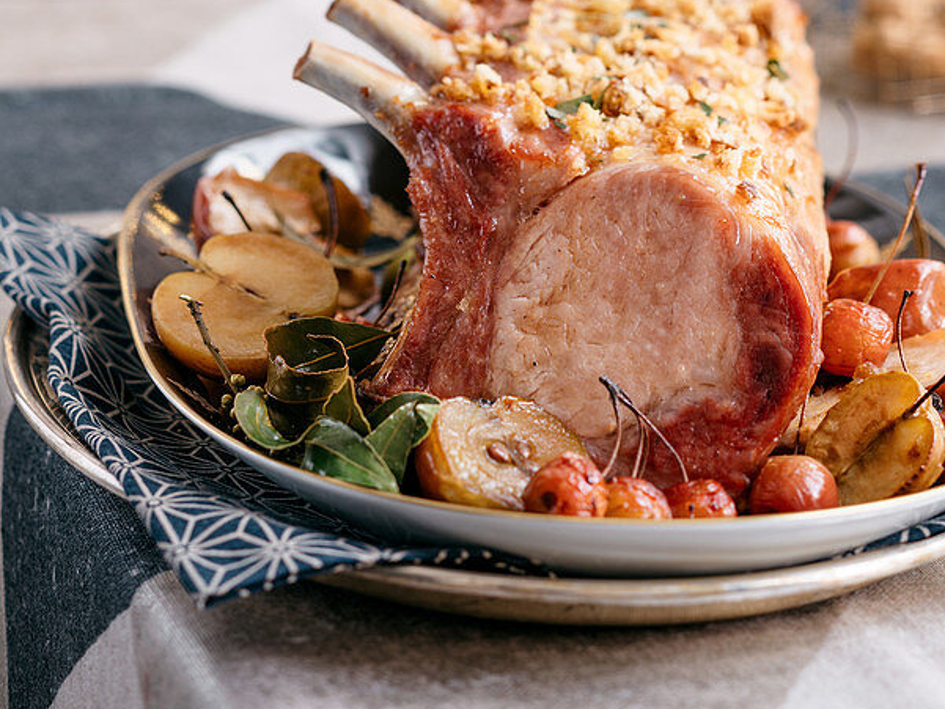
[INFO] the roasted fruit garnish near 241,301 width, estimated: 5.6 centimetres
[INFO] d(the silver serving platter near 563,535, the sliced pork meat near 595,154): 12.3 centimetres
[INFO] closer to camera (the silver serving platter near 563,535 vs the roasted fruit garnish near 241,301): the silver serving platter
